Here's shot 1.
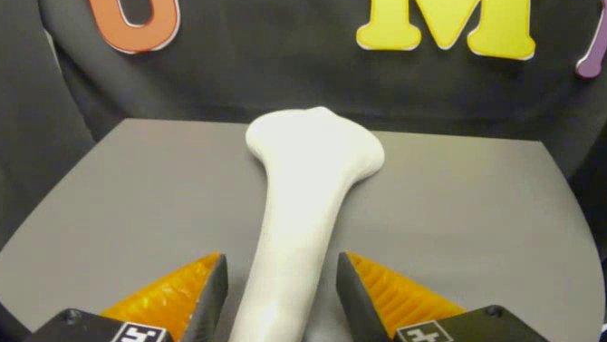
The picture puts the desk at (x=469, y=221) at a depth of 0.194 m.
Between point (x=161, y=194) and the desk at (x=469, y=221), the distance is 0.253 m.
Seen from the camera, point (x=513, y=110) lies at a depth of 0.520 m.
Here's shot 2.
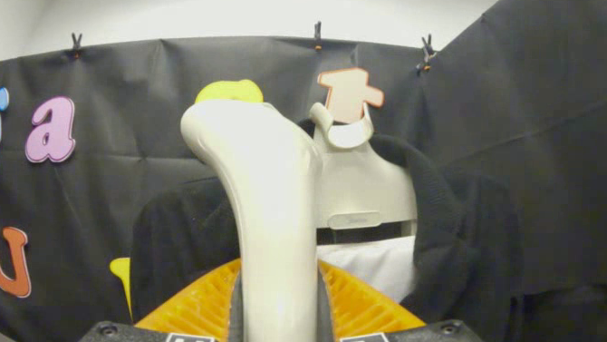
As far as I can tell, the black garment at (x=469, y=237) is 0.225 m from the camera.
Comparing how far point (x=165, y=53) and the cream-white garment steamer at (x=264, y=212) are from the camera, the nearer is the cream-white garment steamer at (x=264, y=212).
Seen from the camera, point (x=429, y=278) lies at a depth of 0.207 m.
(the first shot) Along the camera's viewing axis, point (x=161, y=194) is 0.233 m out.
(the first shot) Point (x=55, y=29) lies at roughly 0.445 m from the camera.
